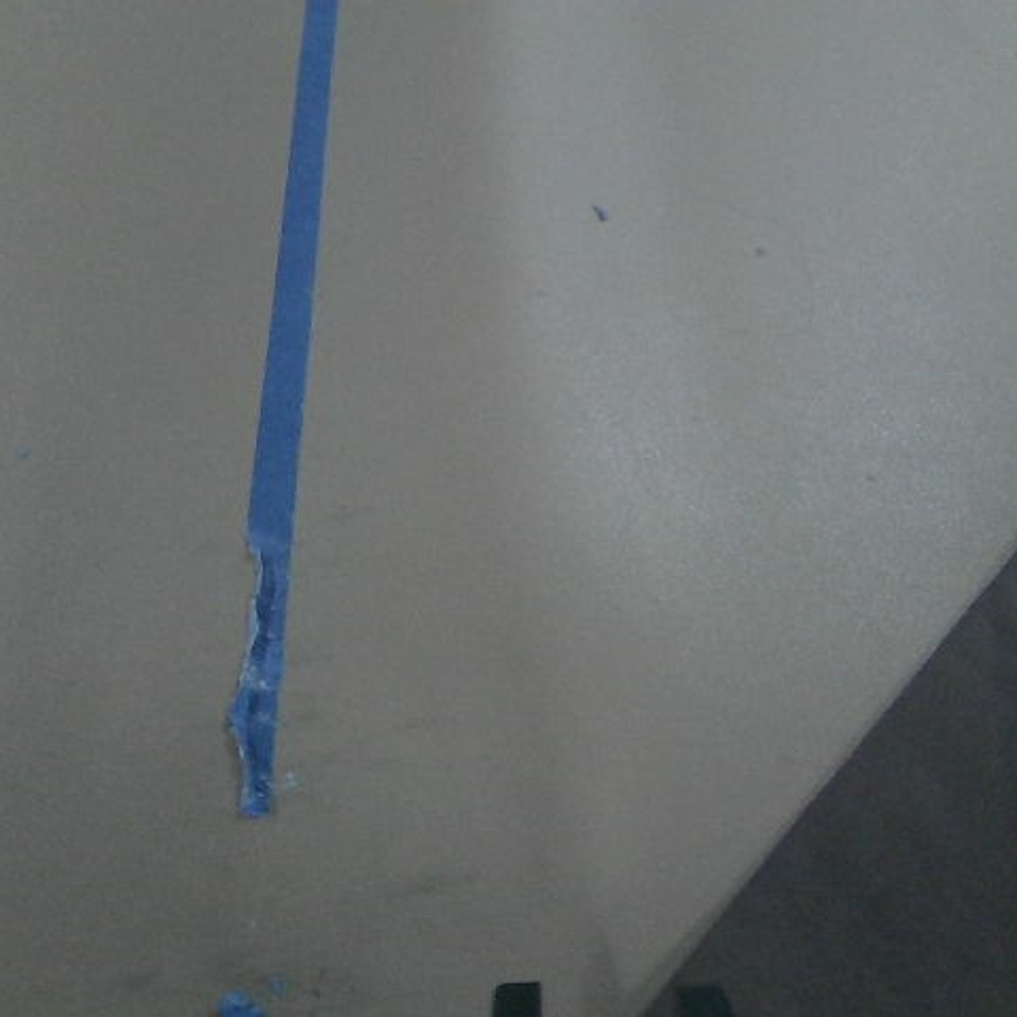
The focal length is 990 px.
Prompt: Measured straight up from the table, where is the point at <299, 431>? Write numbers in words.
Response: Zero centimetres

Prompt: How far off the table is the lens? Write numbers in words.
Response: Nineteen centimetres

